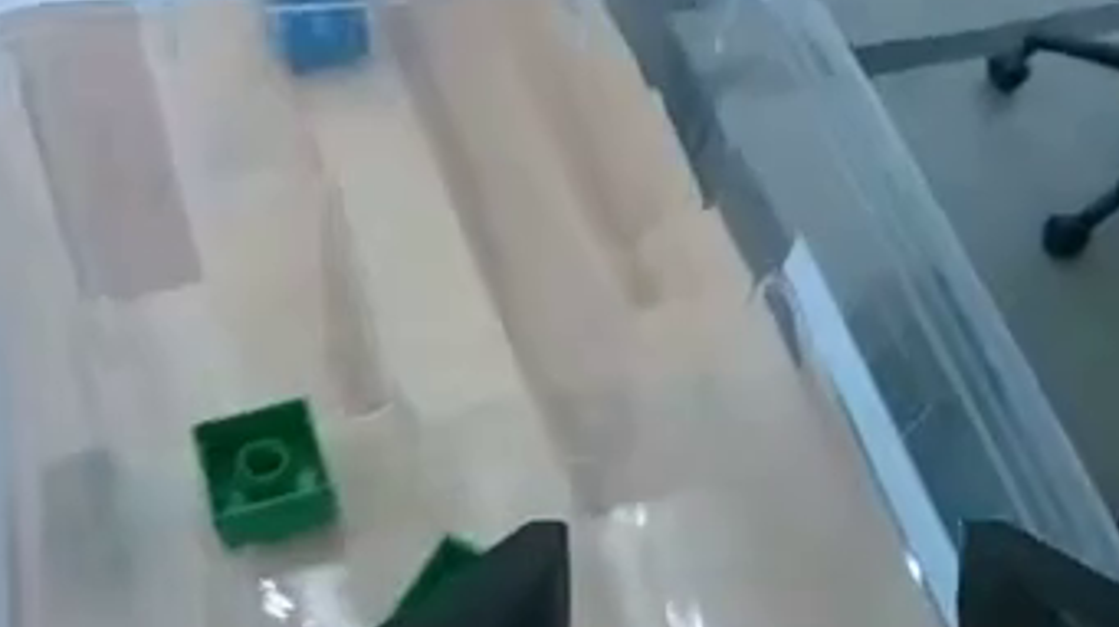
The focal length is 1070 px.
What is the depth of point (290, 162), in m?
0.38
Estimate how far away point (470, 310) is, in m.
0.36
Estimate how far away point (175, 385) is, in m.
0.33
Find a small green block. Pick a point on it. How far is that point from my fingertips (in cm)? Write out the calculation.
Where the fingertips would meet: at (775, 576), depth ≈ 11.0 cm
Small green block: at (257, 448), depth ≈ 29.4 cm
Forward = object depth − fingertip depth = 29.4 − 11.0 = 18.4 cm
Right of the fingertips ≈ -12.6 cm
Down from the fingertips ≈ -0.3 cm
Total distance = √(forward² + right² + down²) = √(18.4² + (-12.6)² + (-0.3)²) = 22.3 cm
